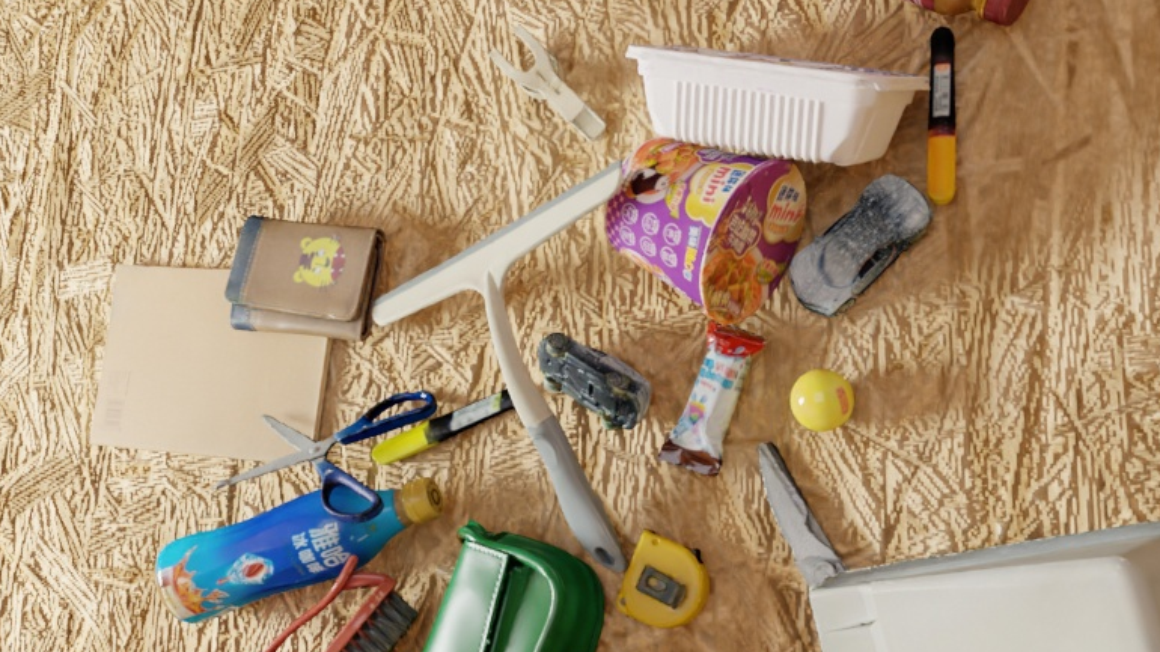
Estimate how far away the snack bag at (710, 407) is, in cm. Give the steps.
Opposite edges: (736, 328), (686, 469)
Actual size across the line of sight: about 9.9 cm
Size in pixels = sqrt((736 - 686)^2 + (469 - 328)^2) = 150 px
Focal length: about 1380 px
Distance from the camera = focal length * actual size / size in pixels = 1380 * 9.9 / 150 = 91.1 cm
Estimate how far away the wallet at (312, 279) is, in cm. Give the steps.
Opposite edges: (230, 271), (374, 286)
Actual size across the line of sight: about 10.8 cm
Size in pixels = sqrt((374 - 230)^2 + (286 - 271)^2) = 145 px
Distance from the camera = focal length * actual size / size in pixels = 1380 * 10.8 / 145 = 102.8 cm
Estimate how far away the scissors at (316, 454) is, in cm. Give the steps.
Opposite edges: (217, 487), (435, 400)
Actual size across the line of sight: about 16.8 cm
Size in pixels = sqrt((435 - 217)^2 + (487 - 400)^2) = 235 px
Distance from the camera = focal length * actual size / size in pixels = 1380 * 16.8 / 235 = 98.7 cm
